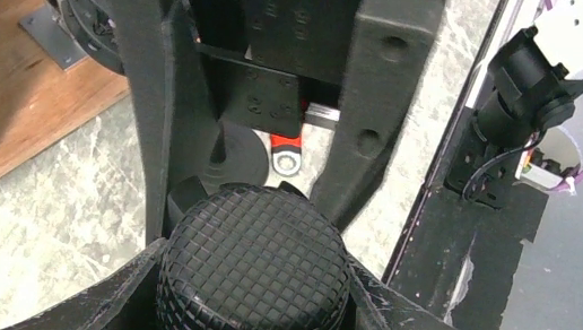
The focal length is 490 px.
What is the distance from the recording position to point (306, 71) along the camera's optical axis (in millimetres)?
176

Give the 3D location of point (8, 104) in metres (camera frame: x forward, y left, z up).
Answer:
(0.529, 0.313, 0.067)

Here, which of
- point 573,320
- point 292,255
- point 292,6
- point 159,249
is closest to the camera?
point 292,255

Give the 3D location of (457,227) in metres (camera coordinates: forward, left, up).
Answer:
(0.530, -0.178, -0.068)

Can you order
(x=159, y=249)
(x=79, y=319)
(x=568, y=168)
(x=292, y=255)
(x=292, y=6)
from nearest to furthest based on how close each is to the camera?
1. (x=79, y=319)
2. (x=292, y=255)
3. (x=159, y=249)
4. (x=292, y=6)
5. (x=568, y=168)

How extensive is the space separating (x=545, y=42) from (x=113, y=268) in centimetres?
45.8

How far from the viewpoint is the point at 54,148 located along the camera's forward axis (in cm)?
52.6

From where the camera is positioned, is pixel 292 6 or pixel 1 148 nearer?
pixel 292 6

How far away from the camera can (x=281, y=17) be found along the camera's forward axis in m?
0.157

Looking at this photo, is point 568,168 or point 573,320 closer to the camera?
point 573,320

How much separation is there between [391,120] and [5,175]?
0.489 meters

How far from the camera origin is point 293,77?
0.184 m

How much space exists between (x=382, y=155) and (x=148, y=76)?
81 millimetres

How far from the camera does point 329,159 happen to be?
0.529 ft

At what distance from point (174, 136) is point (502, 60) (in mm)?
414

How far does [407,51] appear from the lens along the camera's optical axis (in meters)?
0.133

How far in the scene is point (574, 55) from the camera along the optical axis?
0.436 metres

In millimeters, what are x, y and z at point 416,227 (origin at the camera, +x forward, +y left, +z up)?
(526, -134, -68)

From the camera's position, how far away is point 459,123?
0.594 m

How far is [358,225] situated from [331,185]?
367mm

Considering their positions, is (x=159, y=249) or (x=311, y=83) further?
(x=311, y=83)

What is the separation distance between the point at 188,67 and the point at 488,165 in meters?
0.440

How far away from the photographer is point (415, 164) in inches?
22.21
